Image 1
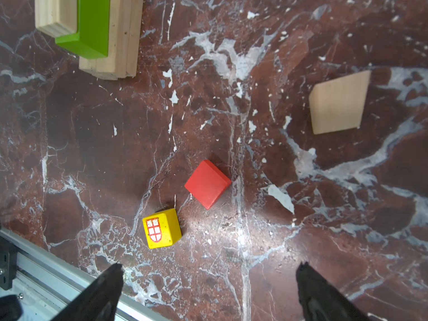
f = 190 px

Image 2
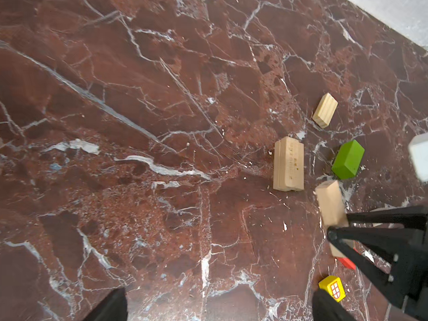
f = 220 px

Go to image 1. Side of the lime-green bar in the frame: left.
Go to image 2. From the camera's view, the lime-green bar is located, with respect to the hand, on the right.
